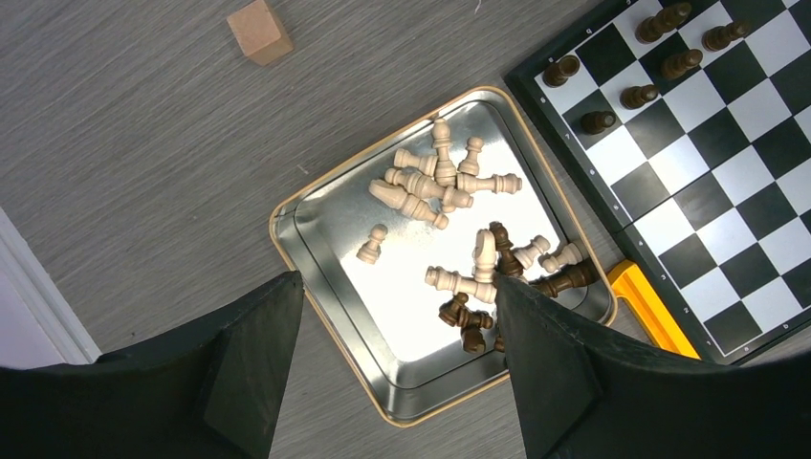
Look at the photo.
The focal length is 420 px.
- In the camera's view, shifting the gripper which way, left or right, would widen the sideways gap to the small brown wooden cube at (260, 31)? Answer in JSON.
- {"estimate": "right"}
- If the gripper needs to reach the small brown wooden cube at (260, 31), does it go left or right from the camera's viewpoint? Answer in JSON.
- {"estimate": "left"}
